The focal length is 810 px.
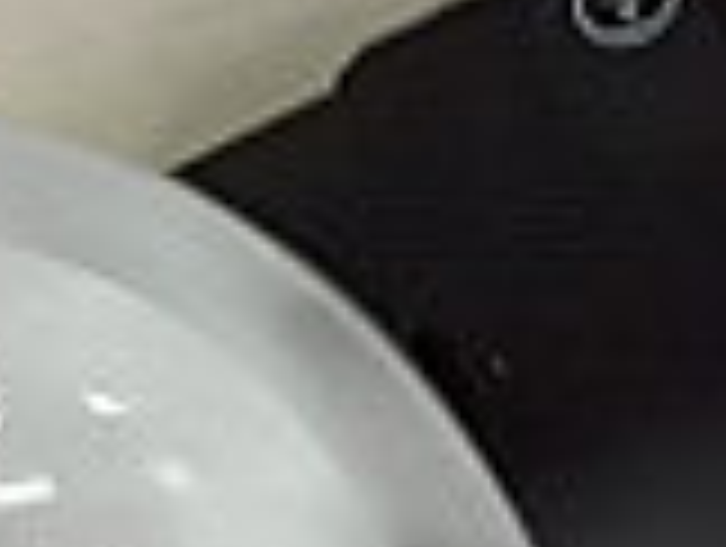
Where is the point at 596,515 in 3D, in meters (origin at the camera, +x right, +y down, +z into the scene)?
(0.111, 0.116, 0.385)

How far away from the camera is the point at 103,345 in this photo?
0.17m

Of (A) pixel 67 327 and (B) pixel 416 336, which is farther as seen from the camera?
(B) pixel 416 336

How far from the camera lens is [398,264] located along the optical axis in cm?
46.4

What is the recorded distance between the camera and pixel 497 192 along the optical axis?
0.45m

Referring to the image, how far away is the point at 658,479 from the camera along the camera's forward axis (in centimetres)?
37.8

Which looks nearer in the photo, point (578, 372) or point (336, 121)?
point (578, 372)

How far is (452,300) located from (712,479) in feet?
0.51

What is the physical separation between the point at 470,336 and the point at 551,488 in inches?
3.49

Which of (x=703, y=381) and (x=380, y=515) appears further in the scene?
(x=703, y=381)

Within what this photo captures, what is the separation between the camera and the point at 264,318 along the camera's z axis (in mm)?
152

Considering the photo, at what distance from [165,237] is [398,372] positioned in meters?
0.05

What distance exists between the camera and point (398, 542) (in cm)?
16.7

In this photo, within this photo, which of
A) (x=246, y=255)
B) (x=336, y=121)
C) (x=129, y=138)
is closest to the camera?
(x=246, y=255)

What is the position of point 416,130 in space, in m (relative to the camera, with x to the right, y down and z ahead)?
(0.031, -0.084, 0.483)

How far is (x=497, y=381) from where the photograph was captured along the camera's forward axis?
42.2cm

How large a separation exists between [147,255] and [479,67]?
35.7cm

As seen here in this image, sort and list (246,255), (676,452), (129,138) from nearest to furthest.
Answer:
(246,255) < (676,452) < (129,138)

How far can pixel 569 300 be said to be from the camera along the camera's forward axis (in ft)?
1.38

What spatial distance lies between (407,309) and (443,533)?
0.30 metres

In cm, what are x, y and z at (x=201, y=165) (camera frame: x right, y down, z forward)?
(-14.0, -9.3, 70.7)

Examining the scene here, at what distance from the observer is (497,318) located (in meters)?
0.43

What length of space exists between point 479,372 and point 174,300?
11.29 inches
